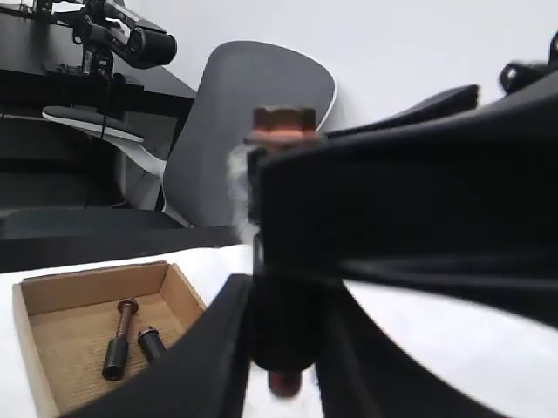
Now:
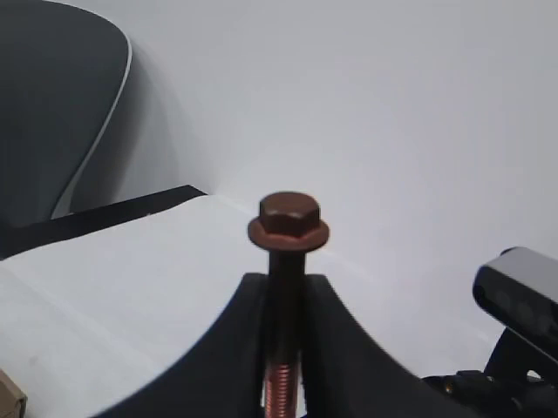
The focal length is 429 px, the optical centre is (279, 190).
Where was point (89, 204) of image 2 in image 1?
hidden
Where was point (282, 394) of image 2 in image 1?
moved
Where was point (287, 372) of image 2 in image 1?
moved
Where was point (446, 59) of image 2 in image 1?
out of view
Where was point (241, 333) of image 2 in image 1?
on the gripper
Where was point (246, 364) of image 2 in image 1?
on the gripper
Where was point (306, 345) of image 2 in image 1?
on the gripper
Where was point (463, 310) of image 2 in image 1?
out of view
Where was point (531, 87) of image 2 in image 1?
out of view
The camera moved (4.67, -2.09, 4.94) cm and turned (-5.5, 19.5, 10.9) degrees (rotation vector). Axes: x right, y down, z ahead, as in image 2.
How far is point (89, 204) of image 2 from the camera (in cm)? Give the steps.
Match in image 1: hidden, so can't triangulate
Depth ~ 102.1 cm
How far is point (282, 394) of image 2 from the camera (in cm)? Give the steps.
Match in image 1: it moved, so can't triangulate
Depth ~ 11.7 cm
